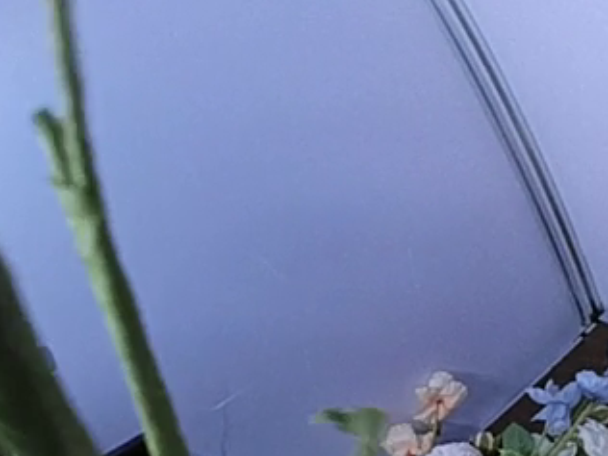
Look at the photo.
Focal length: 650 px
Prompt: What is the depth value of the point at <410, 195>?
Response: 75.9 centimeters.

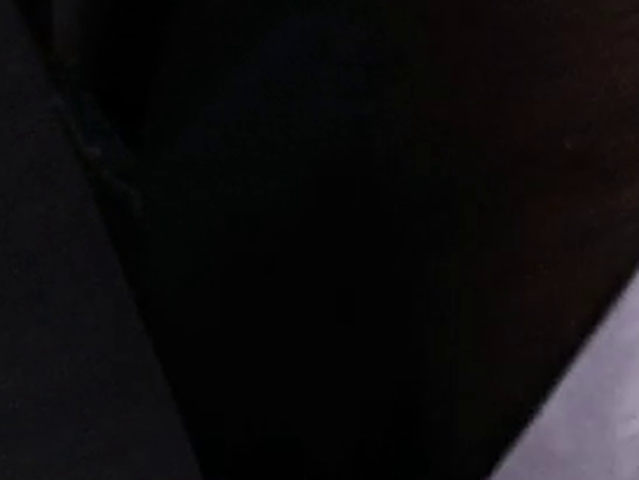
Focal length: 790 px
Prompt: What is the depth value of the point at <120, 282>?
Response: 9.6 centimeters.

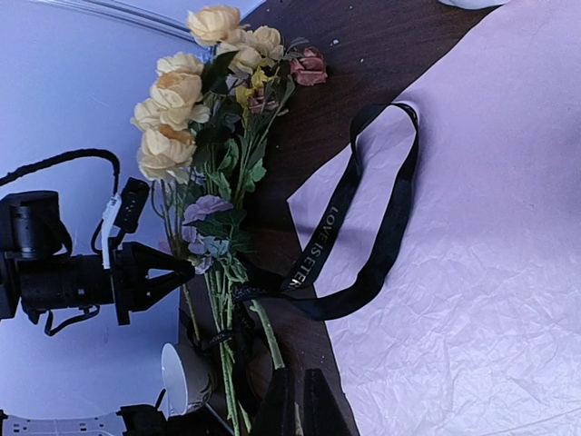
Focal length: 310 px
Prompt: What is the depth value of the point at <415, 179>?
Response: 22.2 centimeters.

